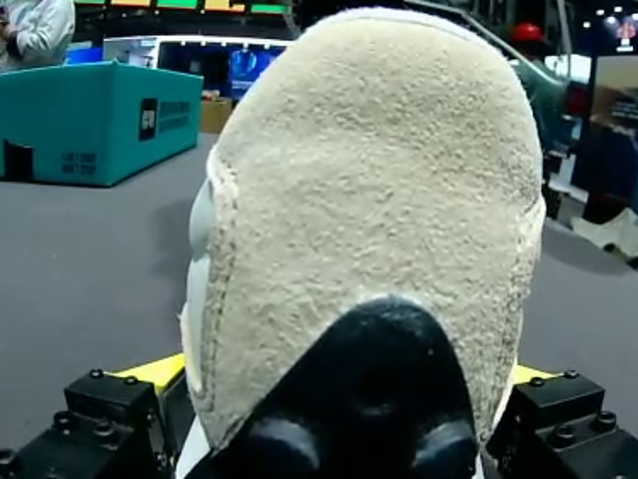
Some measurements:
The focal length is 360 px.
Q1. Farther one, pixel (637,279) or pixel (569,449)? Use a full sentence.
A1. Of the pair pixel (637,279) and pixel (569,449), the one farther out is pixel (637,279).

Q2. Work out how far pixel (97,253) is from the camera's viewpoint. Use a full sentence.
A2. Looking through the camera, pixel (97,253) is about 21.5 cm away.

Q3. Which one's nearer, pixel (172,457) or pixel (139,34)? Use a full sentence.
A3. Between pixel (172,457) and pixel (139,34), the one more in the foreground is pixel (172,457).

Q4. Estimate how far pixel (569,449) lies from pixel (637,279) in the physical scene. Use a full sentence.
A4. The vector from pixel (637,279) to pixel (569,449) has a length of 37.1 cm.

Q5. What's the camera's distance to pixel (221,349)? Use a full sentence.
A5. The camera depth at pixel (221,349) is 5.8 cm.

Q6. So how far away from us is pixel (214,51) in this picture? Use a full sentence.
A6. The range from the camera to pixel (214,51) is 414.9 cm.

